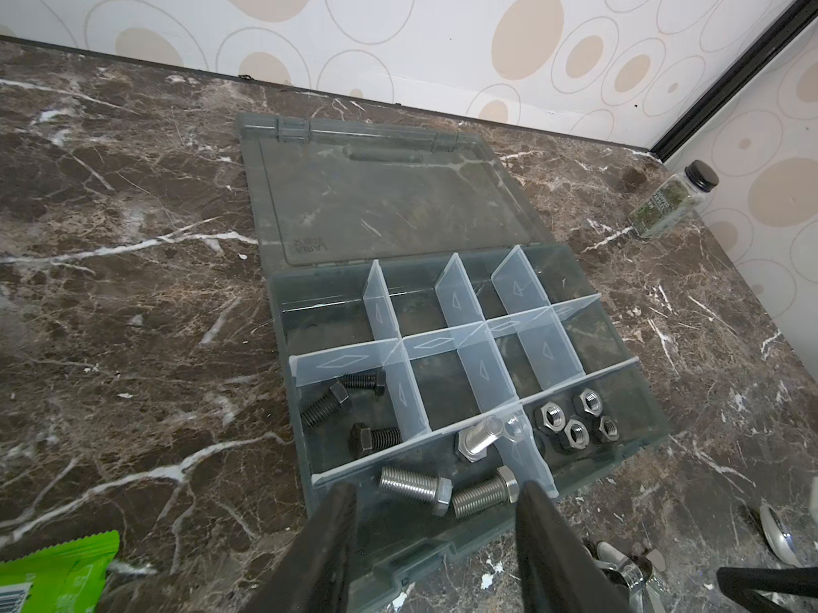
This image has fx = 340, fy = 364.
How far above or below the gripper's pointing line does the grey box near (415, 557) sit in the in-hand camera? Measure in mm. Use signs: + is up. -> -125
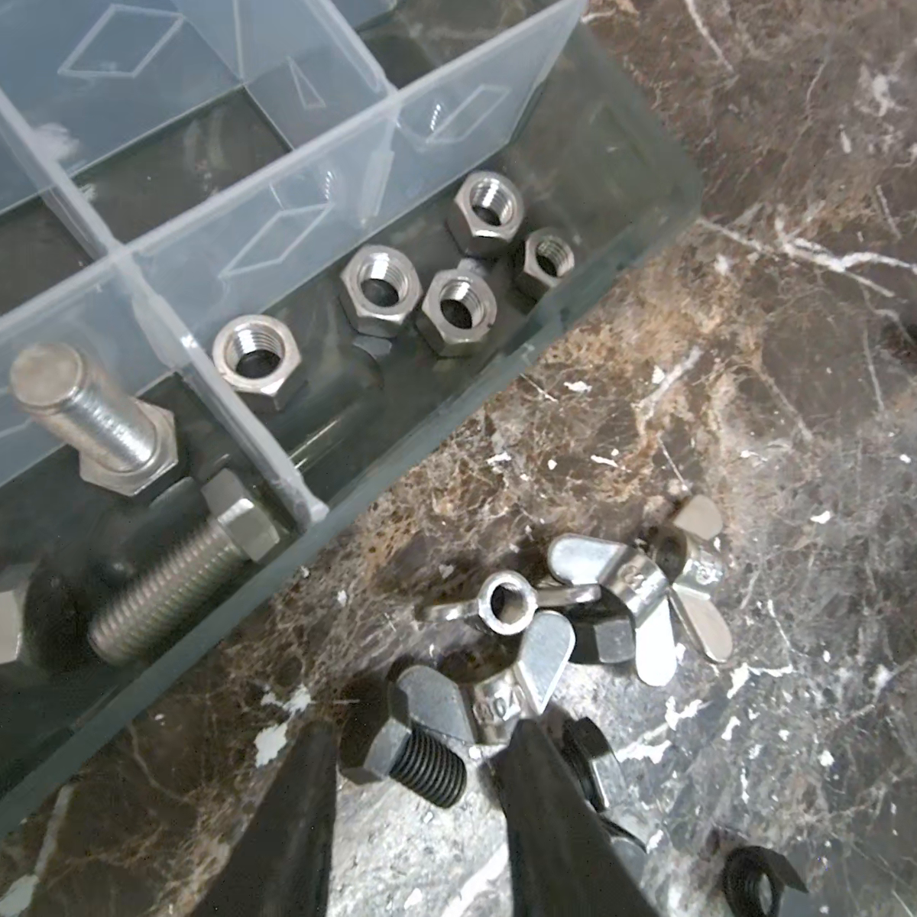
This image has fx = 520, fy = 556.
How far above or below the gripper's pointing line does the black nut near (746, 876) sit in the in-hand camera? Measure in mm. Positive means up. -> -95
